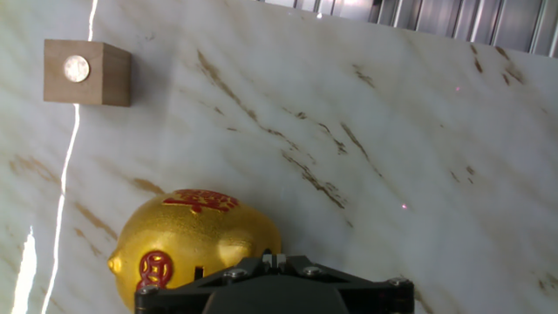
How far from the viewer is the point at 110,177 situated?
44.2 cm

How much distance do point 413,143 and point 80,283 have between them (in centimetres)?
40.5

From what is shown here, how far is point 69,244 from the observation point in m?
0.451

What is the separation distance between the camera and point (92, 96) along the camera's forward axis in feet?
1.231

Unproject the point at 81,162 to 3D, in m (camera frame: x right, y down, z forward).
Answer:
(-0.224, 0.011, 0.443)

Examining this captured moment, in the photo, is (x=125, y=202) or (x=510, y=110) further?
(x=125, y=202)

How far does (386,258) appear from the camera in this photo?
427 millimetres

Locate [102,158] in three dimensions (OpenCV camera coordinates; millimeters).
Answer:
(-200, 6, 441)

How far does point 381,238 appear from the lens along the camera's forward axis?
1.396ft

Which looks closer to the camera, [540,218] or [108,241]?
[540,218]

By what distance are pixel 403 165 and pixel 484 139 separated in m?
0.086

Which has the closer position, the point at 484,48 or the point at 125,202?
the point at 484,48

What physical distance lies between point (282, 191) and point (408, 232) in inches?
5.60

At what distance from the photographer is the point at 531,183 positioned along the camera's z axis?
41.0 cm

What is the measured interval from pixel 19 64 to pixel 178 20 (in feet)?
0.613

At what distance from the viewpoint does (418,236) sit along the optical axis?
42.3cm

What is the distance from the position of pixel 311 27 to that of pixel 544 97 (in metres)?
0.248

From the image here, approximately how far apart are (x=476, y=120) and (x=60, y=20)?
0.458 m

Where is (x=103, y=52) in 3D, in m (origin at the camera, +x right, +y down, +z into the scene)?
(-0.167, -0.094, 0.372)

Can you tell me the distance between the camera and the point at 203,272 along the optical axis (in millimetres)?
316

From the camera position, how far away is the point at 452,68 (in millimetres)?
408
